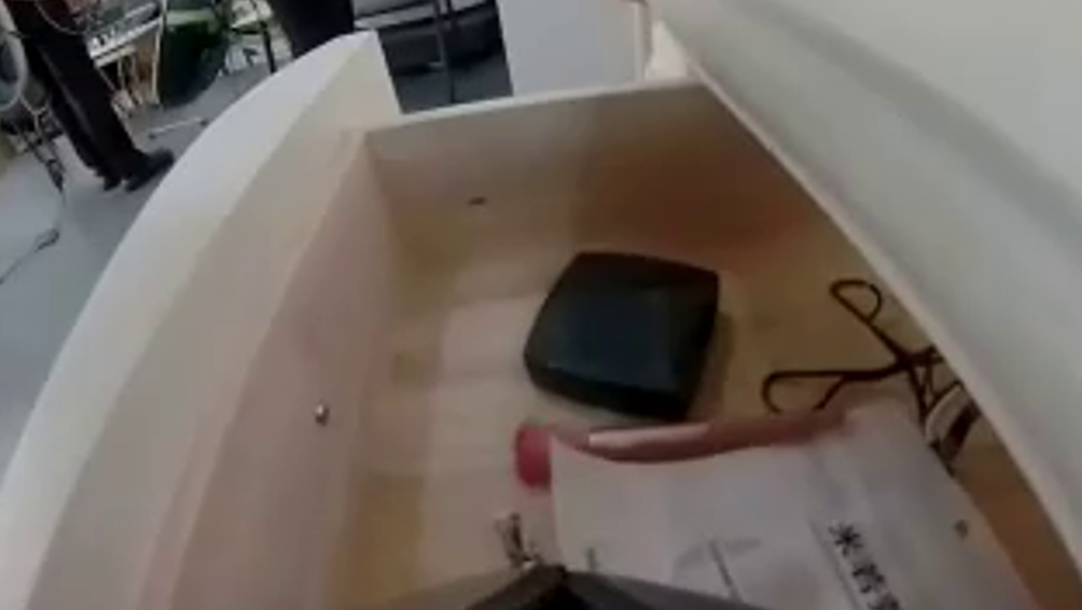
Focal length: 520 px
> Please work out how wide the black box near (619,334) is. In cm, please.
6.8 cm
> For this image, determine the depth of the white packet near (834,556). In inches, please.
5.6 in
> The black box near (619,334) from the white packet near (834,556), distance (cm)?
10.5 cm
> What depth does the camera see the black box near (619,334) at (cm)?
19.4 cm
